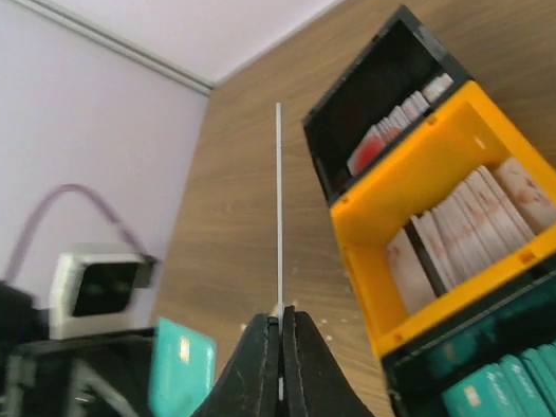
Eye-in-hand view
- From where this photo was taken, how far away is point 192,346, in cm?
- 20.1 cm
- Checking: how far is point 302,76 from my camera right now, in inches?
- 23.6 in
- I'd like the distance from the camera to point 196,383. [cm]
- 19.6 cm
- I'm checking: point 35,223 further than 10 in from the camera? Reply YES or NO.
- YES
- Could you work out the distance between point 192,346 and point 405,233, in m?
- 0.210 m
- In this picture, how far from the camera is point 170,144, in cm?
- 90.8 cm
